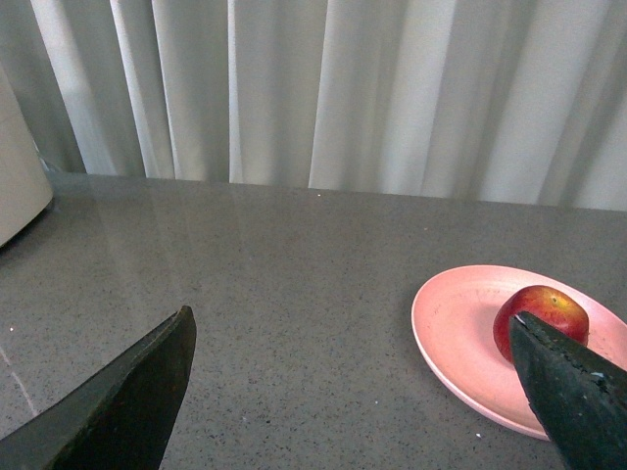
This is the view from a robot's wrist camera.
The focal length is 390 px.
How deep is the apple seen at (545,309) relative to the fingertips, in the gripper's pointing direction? Roughly 20.0 cm ahead of the tips.
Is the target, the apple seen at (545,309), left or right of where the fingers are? I'm going with right.
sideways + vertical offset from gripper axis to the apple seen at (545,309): The gripper should go 20.6 cm right and 16.5 cm down.
